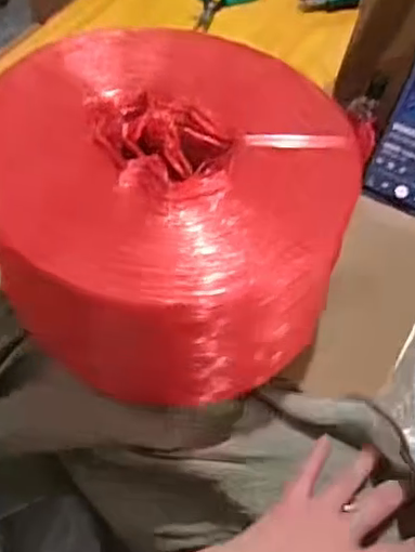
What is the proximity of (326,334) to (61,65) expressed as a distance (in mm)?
308

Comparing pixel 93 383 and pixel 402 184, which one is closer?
pixel 93 383

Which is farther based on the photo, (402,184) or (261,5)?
(261,5)

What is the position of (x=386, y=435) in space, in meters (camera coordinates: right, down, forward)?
(0.119, 0.108, 0.427)

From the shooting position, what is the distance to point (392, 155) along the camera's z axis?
608mm

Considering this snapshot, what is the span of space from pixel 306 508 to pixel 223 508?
6.3 centimetres

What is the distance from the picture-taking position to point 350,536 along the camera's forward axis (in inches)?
15.42

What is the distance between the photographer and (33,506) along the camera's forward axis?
0.71m

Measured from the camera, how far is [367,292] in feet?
1.92

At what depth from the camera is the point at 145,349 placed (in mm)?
482

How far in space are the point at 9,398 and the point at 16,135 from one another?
20.9 cm

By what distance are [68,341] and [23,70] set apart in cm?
19.9

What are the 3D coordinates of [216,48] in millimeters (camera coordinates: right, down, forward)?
(5, -168, 533)

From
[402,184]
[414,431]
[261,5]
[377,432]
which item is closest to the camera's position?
[377,432]

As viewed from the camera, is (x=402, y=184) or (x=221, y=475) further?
(x=402, y=184)

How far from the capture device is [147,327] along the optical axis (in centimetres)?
47.8

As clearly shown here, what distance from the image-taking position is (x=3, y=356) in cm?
53.6

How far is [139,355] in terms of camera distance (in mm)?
484

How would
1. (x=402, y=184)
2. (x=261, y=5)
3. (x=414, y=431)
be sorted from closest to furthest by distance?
(x=414, y=431)
(x=402, y=184)
(x=261, y=5)

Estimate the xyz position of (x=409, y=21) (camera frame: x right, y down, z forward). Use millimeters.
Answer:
(187, -231, 670)

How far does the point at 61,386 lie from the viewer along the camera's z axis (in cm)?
49.8

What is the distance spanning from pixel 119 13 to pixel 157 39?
0.31 m

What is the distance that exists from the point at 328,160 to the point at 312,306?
0.11 m
